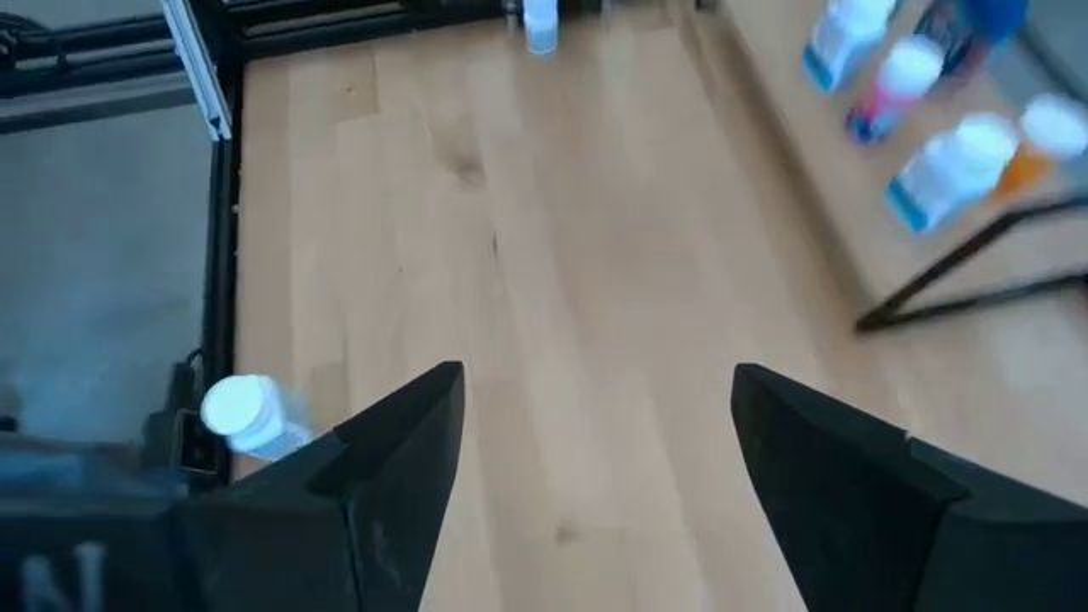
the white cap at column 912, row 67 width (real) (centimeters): 3.8
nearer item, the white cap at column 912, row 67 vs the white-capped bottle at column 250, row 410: white-capped bottle
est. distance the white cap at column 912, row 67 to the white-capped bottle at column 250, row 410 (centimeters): 53.8
